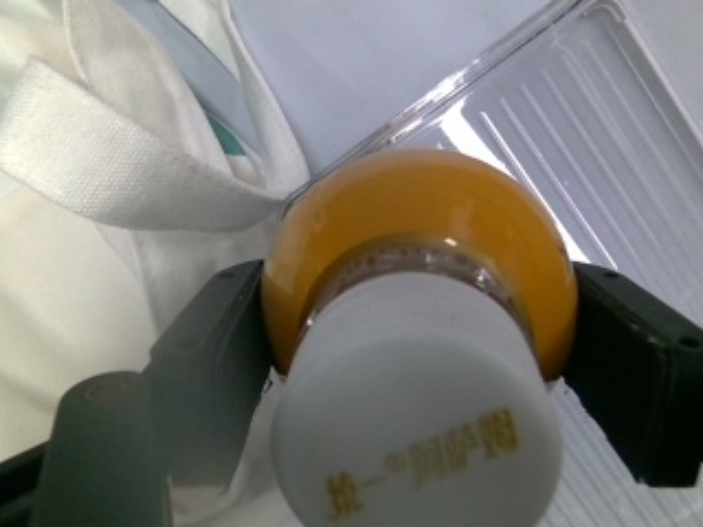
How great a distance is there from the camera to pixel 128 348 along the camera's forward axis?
9.36 inches

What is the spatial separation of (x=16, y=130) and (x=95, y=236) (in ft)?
0.455

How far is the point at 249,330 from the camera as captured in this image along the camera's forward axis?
0.292 ft

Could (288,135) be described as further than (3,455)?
No

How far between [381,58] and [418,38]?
1.8cm

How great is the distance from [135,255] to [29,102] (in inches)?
1.93

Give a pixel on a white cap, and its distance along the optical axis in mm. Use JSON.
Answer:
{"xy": [414, 405], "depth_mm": 54}

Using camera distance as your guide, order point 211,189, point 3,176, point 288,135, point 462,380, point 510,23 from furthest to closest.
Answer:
point 3,176, point 510,23, point 288,135, point 211,189, point 462,380

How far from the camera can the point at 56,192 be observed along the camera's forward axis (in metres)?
0.101

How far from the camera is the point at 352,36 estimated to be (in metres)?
0.204

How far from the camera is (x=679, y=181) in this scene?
20.1cm

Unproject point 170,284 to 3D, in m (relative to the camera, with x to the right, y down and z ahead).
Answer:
(-0.054, 0.006, 0.144)

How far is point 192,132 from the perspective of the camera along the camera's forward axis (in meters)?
0.158

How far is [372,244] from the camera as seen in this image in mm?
76

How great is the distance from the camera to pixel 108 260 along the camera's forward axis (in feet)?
0.756

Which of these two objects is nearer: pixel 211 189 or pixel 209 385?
pixel 209 385

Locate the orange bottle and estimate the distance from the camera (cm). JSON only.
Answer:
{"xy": [418, 236], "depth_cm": 7.6}

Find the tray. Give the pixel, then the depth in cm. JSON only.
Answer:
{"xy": [673, 141], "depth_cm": 19.8}

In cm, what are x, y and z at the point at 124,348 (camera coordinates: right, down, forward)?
(-11.1, 4.2, 23.8)

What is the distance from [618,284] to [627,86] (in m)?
0.147
